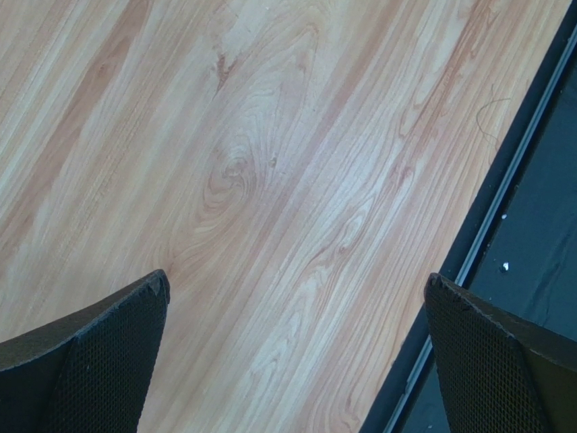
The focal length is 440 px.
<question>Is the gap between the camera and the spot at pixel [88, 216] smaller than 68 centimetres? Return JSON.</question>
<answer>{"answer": true}</answer>
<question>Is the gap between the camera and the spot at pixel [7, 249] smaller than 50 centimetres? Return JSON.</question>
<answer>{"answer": true}</answer>
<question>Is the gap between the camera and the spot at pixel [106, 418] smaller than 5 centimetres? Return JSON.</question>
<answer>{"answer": false}</answer>
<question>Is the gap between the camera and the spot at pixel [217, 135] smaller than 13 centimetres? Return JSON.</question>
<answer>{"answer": false}</answer>
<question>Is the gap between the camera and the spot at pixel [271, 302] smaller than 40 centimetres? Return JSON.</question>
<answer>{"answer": true}</answer>
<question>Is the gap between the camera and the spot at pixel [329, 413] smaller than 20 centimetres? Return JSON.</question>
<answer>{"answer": false}</answer>
